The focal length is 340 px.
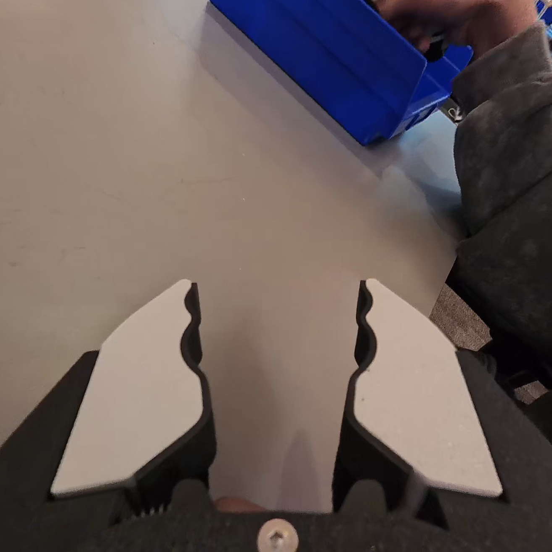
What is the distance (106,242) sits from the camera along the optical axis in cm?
20.1

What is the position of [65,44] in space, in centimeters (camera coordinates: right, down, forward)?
(-16.2, -17.6, 28.6)

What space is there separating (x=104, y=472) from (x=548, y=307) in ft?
1.36

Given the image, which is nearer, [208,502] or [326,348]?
[208,502]

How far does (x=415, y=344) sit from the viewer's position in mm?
90

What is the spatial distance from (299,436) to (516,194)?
1.074 ft

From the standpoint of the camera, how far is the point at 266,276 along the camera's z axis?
0.783 ft

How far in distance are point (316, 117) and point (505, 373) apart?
0.39 meters

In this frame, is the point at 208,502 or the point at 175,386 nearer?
the point at 208,502

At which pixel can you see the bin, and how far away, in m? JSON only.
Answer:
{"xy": [306, 29], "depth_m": 0.386}

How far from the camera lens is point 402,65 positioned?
346 millimetres

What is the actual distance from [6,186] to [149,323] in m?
0.16

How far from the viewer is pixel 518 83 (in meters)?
0.33

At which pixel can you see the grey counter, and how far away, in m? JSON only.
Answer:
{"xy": [53, 121], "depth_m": 0.237}

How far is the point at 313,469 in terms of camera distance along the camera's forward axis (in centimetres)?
17.4

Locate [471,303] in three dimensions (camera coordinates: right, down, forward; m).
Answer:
(0.231, 0.037, 0.392)

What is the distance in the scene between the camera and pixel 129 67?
30.6 cm

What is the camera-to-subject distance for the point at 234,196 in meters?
0.27
